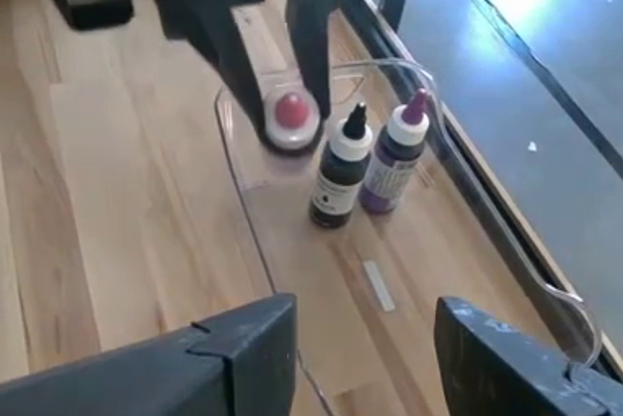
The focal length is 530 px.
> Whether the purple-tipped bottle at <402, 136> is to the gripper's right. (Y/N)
Y
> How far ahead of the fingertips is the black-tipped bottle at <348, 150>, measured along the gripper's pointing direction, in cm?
26.1
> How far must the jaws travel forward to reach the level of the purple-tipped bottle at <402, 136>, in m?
0.283
